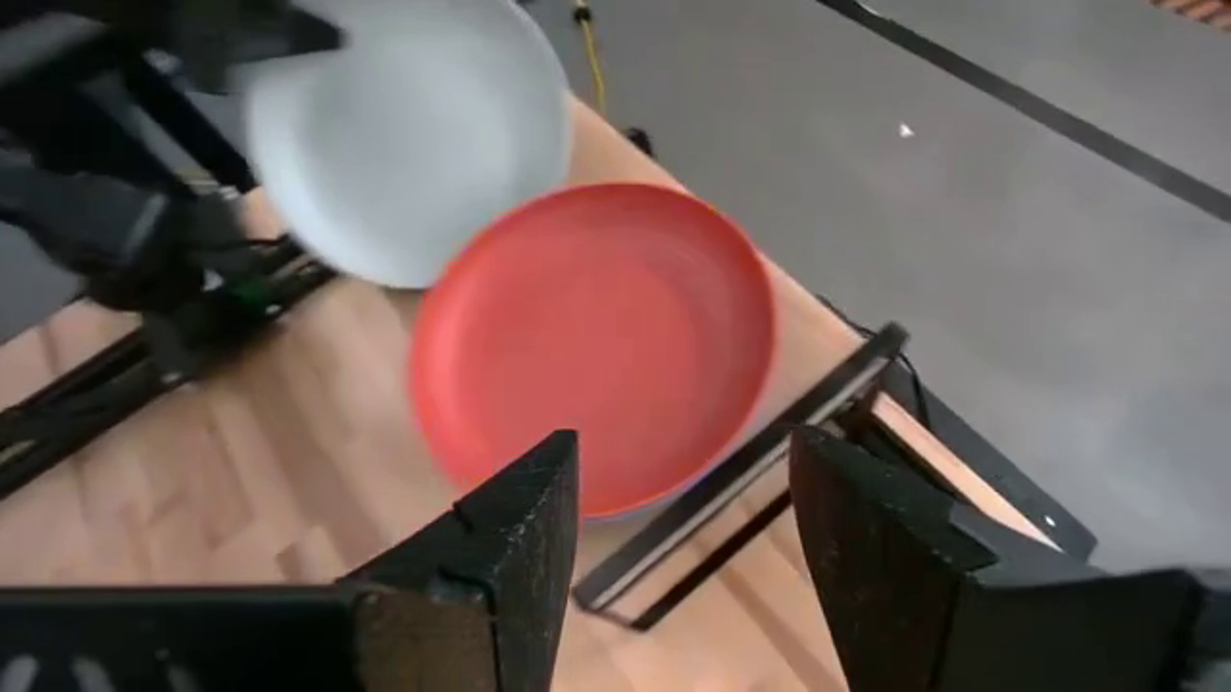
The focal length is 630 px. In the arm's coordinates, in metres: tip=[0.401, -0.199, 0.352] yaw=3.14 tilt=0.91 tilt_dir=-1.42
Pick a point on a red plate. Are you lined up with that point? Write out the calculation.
Red plate: at (599, 346)
Going straight down, the gripper lands at: (745, 651)
Gap right in the image ≈ -0.061 m
Gap up in the image ≈ 0.137 m
Image right, in the arm's axes = (cos(yaw), sin(yaw)) = (cos(3.14), sin(3.14)) = (-1.000, 0.002)
Image up, in the arm's axes = (-sin(yaw), cos(yaw)) = (-0.002, -1.000)
Move = gap right · image right + gap up · image up = -0.061 · (-1.000, 0.002) + 0.137 · (-0.002, -1.000) = (0.061, -0.137) m
New position = tip + move = (0.401, -0.199) + (0.061, -0.137) = (0.462, -0.336) m
Length of the move = √(0.061² + (-0.137)²) = 0.150 m
Lined up (within 0.02 m)? 0.150 ≥ 0.02, so no
